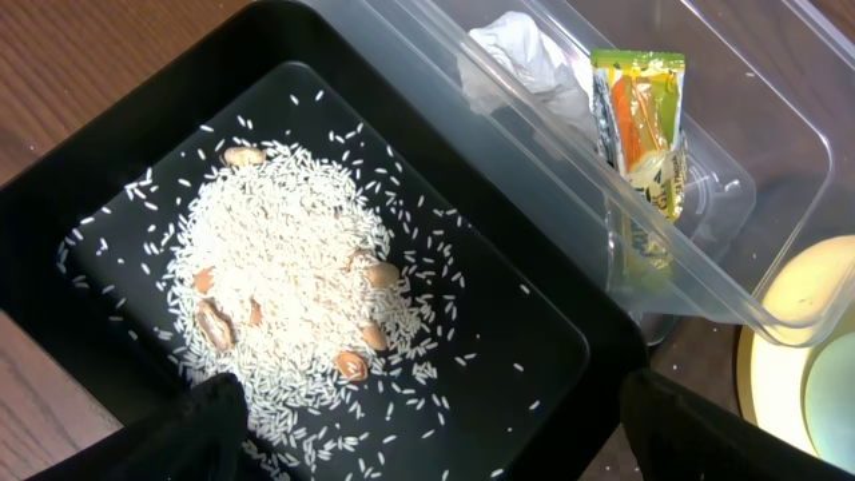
1. The shallow black rectangular tub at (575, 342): how far in front of the fingers, along the direction the hand points?
12.7 cm
2. Q: lateral offset of the shallow black rectangular tub from the end effector's fingertips.
right 8.3 cm
